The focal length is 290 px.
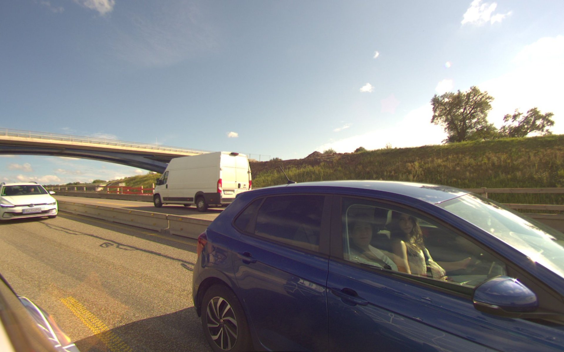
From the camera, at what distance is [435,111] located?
63.7 m

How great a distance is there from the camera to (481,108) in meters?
53.0

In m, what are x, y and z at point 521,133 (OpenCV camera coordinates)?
(39.07, -6.44, 47.01)

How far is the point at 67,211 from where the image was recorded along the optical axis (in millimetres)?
13995

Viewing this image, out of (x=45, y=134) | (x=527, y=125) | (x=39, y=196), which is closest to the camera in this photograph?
(x=39, y=196)

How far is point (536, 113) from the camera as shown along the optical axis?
150 ft

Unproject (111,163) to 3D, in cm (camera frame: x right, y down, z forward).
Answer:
(-3308, -229, 5829)

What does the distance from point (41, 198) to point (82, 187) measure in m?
28.2

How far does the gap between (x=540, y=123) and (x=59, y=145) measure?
7584 cm

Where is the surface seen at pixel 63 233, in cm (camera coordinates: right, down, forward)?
(-629, 166, 860)

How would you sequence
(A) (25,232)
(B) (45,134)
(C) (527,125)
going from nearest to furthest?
(A) (25,232), (B) (45,134), (C) (527,125)

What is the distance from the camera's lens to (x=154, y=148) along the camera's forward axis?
5736cm

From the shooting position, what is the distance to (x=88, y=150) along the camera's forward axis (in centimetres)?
4921

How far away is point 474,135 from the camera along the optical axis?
62.0 meters

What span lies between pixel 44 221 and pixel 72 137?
4267 cm

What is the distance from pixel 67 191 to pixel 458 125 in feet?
223

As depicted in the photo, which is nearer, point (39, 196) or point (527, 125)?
point (39, 196)

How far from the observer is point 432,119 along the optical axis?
63335 millimetres

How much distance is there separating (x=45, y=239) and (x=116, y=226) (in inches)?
83.5

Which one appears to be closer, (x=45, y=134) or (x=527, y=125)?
(x=45, y=134)

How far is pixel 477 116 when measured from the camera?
5930 centimetres

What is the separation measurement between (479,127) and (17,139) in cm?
8069

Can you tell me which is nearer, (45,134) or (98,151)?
(45,134)
